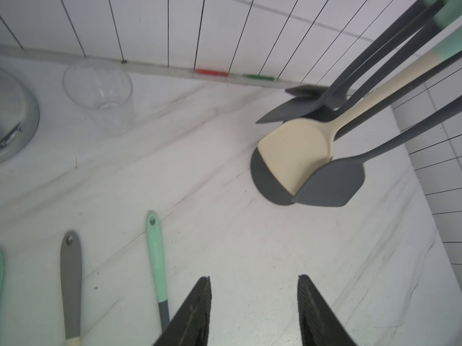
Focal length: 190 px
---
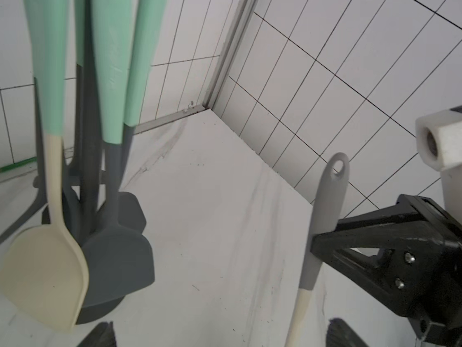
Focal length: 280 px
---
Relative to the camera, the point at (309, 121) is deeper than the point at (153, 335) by 0.29 meters.
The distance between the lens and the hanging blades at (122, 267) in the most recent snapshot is 0.30 meters.
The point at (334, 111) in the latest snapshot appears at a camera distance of 0.63 meters.
